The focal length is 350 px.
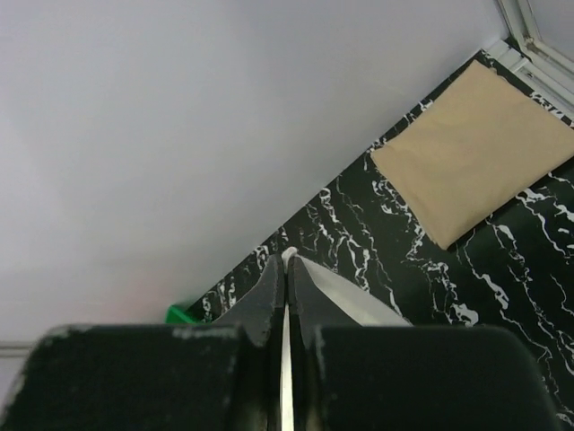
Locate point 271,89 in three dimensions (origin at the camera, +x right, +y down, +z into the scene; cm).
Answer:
(-2.9, -19.5, 52.7)

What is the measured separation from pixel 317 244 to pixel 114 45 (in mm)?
480

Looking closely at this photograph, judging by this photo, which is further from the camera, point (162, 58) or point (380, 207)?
point (380, 207)

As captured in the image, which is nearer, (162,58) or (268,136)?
(162,58)

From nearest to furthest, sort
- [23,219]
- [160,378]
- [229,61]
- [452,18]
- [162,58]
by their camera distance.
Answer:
[160,378]
[162,58]
[229,61]
[452,18]
[23,219]

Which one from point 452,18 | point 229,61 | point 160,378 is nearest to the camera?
point 160,378

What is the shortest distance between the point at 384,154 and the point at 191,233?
0.416 m

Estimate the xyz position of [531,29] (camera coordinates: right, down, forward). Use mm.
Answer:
(366, -289, 528)

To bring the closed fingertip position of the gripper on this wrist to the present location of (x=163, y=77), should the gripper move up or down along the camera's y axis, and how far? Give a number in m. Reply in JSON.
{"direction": "up", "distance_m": 0.208}

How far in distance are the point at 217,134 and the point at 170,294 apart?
0.513 meters

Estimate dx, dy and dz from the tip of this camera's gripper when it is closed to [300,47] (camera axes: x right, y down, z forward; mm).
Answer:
(15, -261, 341)

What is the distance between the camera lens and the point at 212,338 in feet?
0.111

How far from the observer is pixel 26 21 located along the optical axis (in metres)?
0.375

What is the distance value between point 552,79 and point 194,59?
1.692 ft

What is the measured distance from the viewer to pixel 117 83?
45.1 centimetres

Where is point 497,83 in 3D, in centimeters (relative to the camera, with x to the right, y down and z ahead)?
(30.9, -20.2, 52.0)

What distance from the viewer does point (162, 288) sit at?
2.843ft

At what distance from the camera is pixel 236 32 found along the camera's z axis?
0.449 metres

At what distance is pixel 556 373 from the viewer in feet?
1.351

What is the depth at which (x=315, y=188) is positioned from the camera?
745mm

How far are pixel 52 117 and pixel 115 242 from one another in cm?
28.9

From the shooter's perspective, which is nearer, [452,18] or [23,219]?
[452,18]

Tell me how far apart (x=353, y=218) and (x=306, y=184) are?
12.4 centimetres

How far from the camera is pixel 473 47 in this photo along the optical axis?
0.580m

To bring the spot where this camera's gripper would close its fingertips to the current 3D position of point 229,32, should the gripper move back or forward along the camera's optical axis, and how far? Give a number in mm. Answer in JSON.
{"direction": "forward", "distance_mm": 296}

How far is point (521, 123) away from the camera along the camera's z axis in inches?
19.01

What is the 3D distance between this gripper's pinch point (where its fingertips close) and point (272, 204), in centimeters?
59.6
